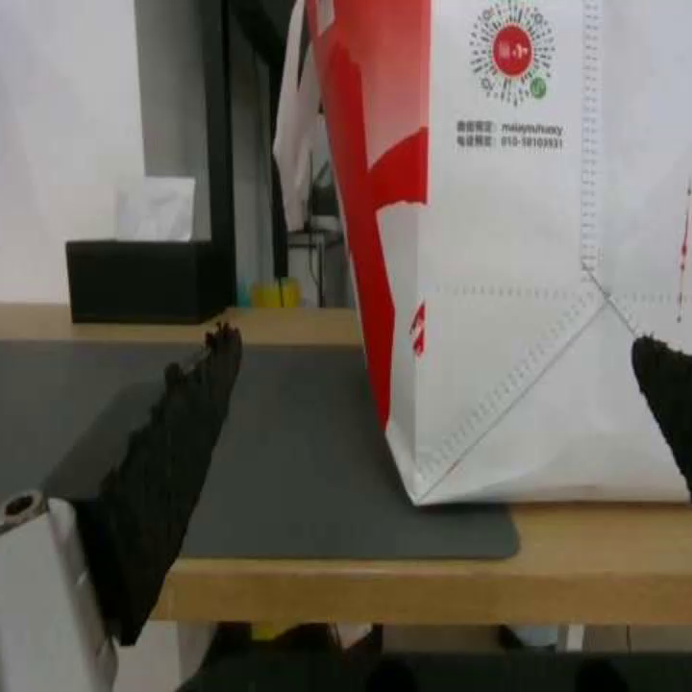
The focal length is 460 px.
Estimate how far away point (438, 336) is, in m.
0.26
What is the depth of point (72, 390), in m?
0.45
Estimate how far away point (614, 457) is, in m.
0.27
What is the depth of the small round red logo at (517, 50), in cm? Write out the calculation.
Actual size ~ 2.2 cm
Edges: (492, 50), (532, 50)
Size in pixels = 532 - 492 = 40 px
Depth = focal length * actual size / size in pixels = 460 * 2.2 / 40 = 25.3 cm
